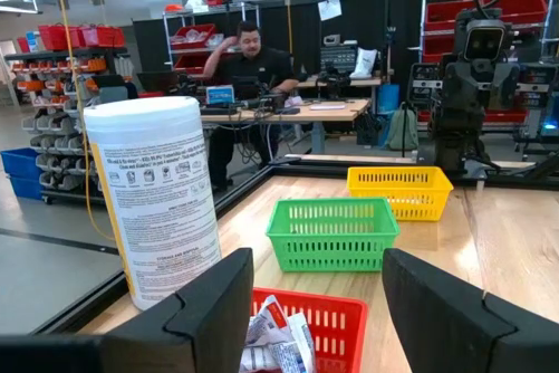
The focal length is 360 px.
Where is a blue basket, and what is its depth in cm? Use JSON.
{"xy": [18, 158], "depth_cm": 321.2}
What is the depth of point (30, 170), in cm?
319.8
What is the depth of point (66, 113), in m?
2.773
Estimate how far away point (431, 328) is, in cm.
7.8
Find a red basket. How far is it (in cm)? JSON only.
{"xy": [335, 314], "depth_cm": 30.1}
